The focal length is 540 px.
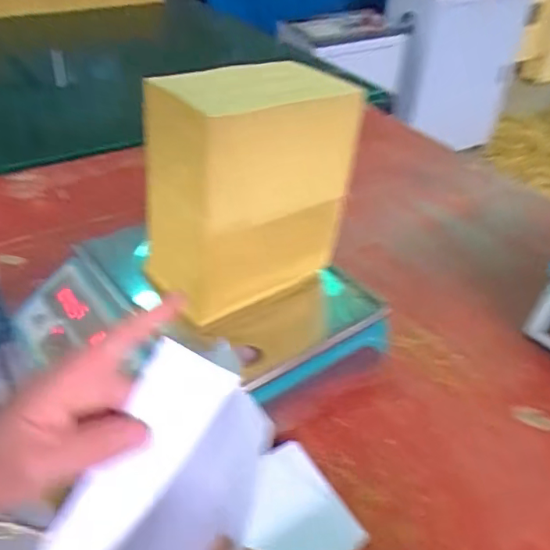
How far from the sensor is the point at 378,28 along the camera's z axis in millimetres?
2373

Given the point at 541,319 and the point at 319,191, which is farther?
the point at 541,319

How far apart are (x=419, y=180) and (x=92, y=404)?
880 mm

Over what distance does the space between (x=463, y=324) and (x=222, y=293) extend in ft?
1.183

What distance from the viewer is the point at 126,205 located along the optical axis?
85.1cm

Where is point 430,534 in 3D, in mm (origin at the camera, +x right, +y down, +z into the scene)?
(138, 230, 479)

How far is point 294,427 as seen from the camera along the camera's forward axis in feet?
1.848

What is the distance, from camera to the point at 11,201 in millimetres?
909

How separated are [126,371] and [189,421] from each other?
0.049 meters

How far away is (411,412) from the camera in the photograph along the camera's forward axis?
1.920 ft

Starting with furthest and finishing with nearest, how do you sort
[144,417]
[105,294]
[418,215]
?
[418,215], [105,294], [144,417]

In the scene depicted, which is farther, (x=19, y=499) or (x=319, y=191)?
(x=319, y=191)

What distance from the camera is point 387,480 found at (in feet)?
1.711

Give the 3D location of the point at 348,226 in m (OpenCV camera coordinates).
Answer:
(0.116, -0.077, 0.849)

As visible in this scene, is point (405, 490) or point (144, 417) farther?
point (405, 490)

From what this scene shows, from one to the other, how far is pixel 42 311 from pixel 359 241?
1.562 ft

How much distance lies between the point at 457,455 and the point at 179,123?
416 mm

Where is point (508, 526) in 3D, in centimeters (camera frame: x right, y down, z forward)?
(20.8, 22.4, 48.1)

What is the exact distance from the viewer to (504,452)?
0.550m

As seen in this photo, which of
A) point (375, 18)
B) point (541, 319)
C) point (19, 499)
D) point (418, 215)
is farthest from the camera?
point (375, 18)

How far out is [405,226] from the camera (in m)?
0.941

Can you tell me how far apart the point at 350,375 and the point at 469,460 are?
151mm

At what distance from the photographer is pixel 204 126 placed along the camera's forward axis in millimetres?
436
